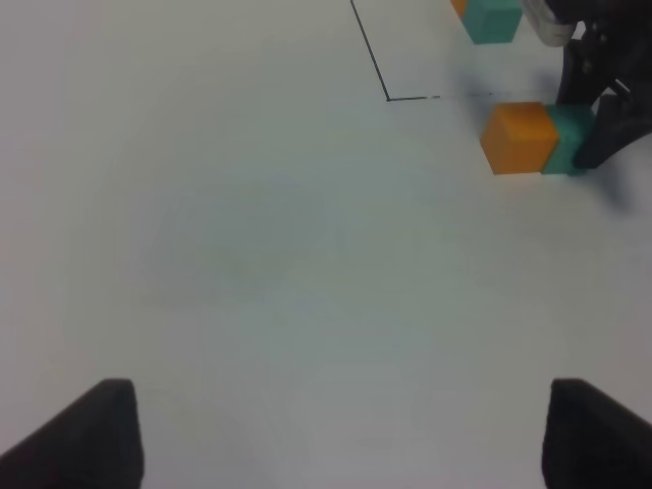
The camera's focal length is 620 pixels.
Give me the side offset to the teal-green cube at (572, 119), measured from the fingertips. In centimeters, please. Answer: 18.3 cm right
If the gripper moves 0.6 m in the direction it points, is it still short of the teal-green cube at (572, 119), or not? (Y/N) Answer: N
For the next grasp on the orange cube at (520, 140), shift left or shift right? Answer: Right
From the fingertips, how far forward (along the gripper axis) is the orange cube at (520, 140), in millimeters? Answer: 360 mm
